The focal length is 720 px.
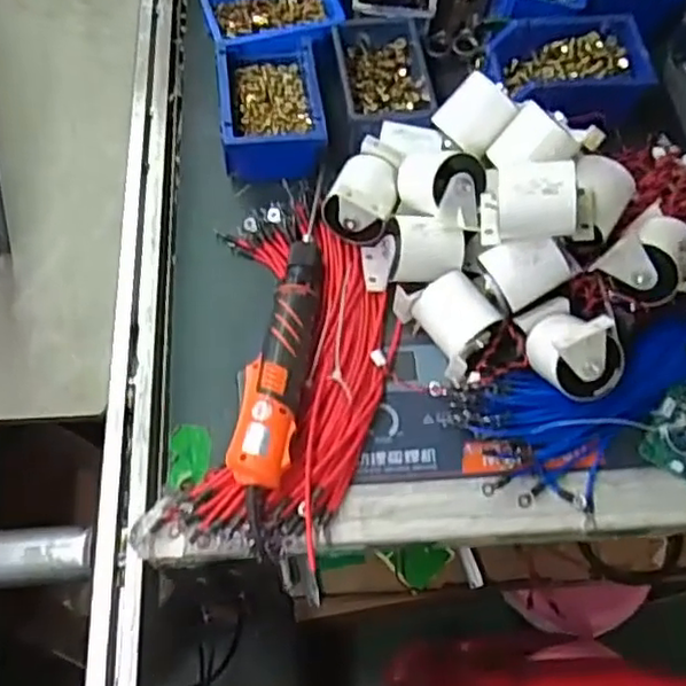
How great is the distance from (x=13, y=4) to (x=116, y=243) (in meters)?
0.363

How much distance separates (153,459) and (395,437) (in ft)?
0.713

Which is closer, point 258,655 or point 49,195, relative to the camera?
point 49,195

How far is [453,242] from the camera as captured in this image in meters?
0.666

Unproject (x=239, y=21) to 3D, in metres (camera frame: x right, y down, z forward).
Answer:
(-0.118, -0.366, 0.822)

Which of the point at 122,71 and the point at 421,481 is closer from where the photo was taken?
the point at 421,481

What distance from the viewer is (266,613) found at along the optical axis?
123.9 cm

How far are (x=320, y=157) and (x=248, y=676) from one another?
2.967ft

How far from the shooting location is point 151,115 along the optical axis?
816 millimetres

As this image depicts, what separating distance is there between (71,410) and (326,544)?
0.870 ft

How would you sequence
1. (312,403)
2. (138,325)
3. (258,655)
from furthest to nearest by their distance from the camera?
(258,655)
(138,325)
(312,403)

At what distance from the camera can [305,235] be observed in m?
0.690

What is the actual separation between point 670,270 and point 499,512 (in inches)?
10.16

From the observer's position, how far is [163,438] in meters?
0.635

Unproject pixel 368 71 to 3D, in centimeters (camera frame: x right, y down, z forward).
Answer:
(2.9, -30.4, 81.1)

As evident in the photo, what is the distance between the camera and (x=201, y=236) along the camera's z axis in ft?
2.356

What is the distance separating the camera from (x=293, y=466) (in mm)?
590

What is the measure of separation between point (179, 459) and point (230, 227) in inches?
9.61

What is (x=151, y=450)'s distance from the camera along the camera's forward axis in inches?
25.58

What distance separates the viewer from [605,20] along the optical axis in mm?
815

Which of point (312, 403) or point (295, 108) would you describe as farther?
point (295, 108)

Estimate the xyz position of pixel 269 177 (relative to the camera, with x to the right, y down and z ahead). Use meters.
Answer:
(-0.074, -0.165, 0.721)

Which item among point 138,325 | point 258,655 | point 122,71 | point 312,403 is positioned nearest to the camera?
point 312,403
